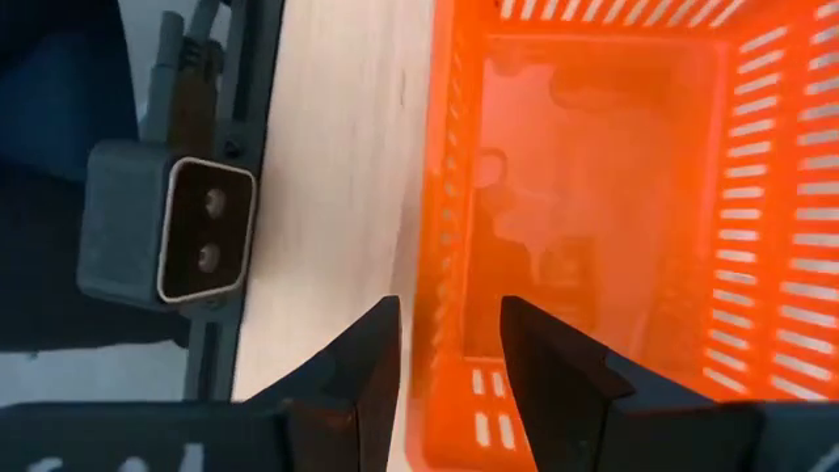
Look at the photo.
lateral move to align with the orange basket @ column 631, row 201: Right: 6.8 centimetres.
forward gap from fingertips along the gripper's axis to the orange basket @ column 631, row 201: 5.5 centimetres.
